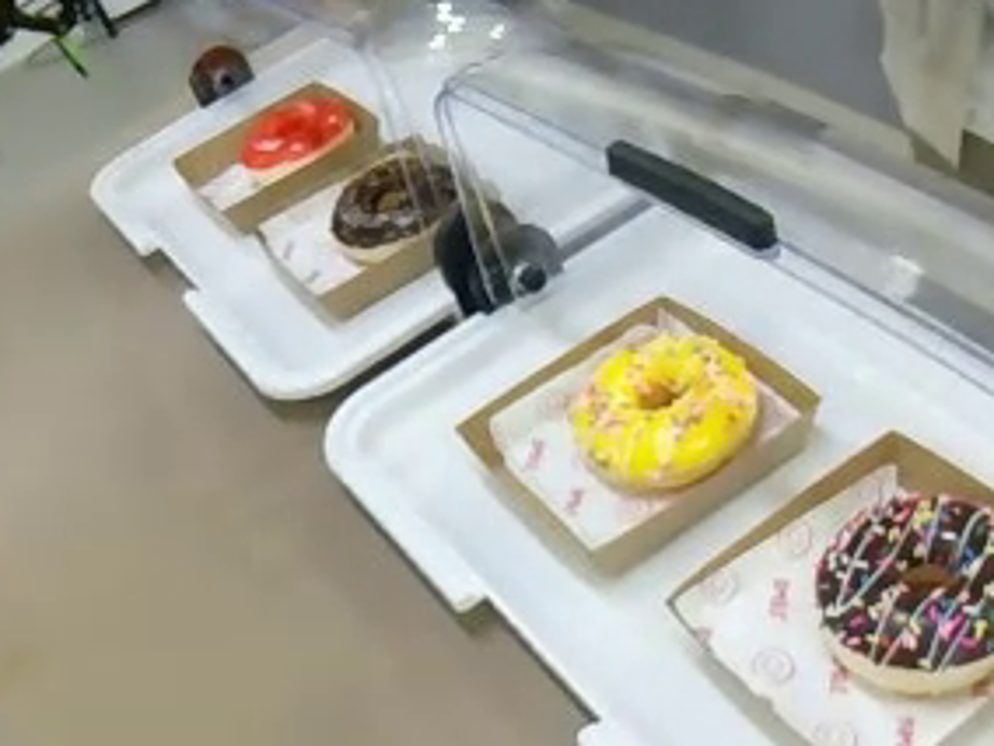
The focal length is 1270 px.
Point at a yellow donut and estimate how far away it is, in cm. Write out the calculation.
Position in the image: (666, 408)
Endpoints: (584, 454), (747, 372)
Apparent size = √((747 - 584)² + (454 - 372)²) = 182 px
Real size ≈ 9.2 cm
Depth = focal length · real size / apparent size = 1270 · 9.2 / 182 = 64.2 cm
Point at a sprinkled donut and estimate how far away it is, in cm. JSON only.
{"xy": [925, 576], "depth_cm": 49.5}
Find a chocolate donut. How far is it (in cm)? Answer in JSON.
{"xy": [379, 208], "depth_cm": 84.2}
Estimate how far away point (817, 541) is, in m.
0.542
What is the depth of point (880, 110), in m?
2.191
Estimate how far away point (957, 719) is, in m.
0.468
